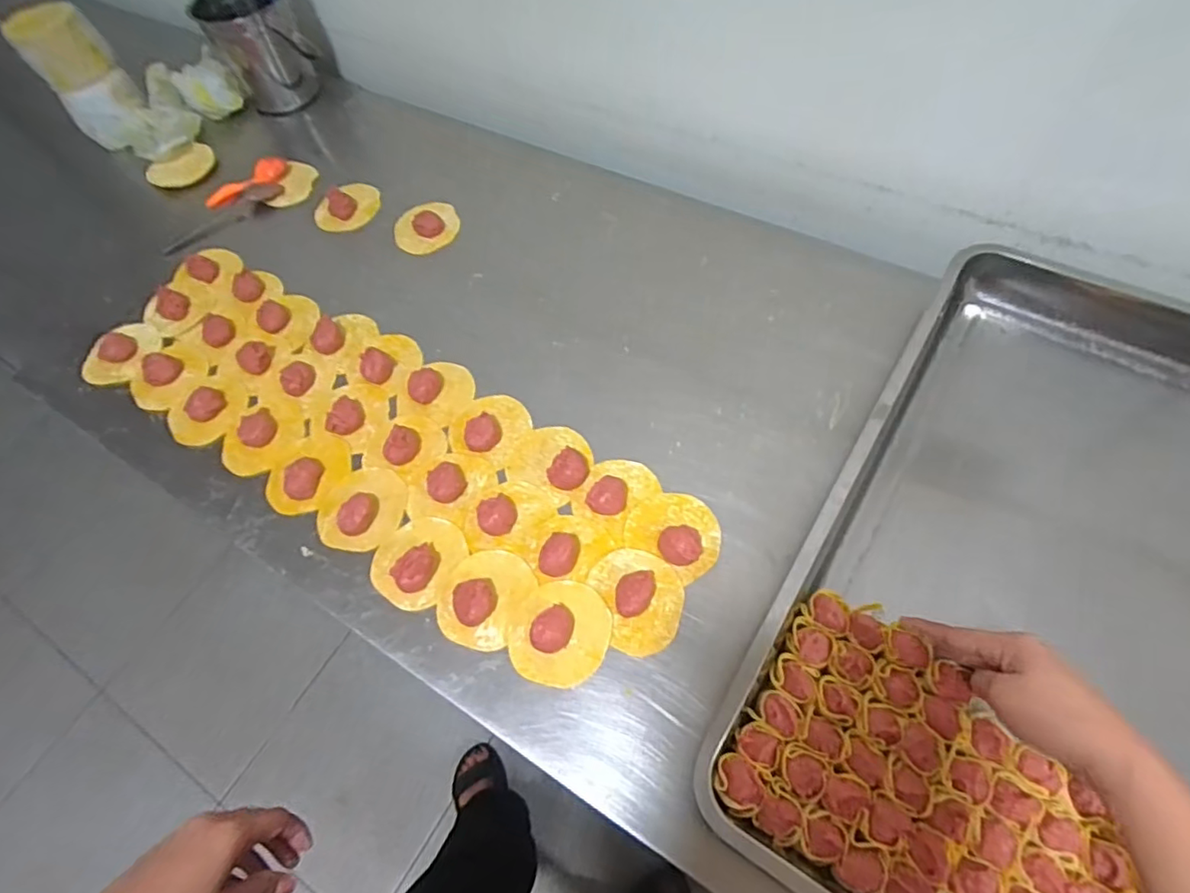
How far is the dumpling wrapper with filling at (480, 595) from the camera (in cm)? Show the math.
Edge pixels: (506, 551), (458, 644)
Physical size ≈ 8.9 cm
Size in the image = √((506 − 458)² + (644 − 551)²) = 105 px
Focal length ≈ 610 px
Distance from the camera = focal length × physical size / size in the image = 610 × 8.9 / 105 = 51.7 cm
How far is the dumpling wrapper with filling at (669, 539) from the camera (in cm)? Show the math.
Edge pixels: (632, 510), (715, 564)
Physical size ≈ 8.7 cm
Size in the image = √((715 − 632)² + (564 − 510)²) = 99 px
Distance from the camera = focal length × physical size / size in the image = 610 × 8.7 / 99 = 53.6 cm
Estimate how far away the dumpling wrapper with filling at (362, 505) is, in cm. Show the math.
Edge pixels: (318, 510), (405, 510)
Physical size ≈ 8.3 cm
Size in the image = 405 − 318 = 87 px
Distance from the camera = focal length × physical size / size in the image = 610 × 8.3 / 87 = 58.2 cm
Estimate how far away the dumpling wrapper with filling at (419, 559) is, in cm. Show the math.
Edge pixels: (446, 520), (390, 603)
Physical size ≈ 8.9 cm
Size in the image = √((446 − 390)² + (603 − 520)²) = 100 px
Distance from the camera = focal length × physical size / size in the image = 610 × 8.9 / 100 = 54.3 cm
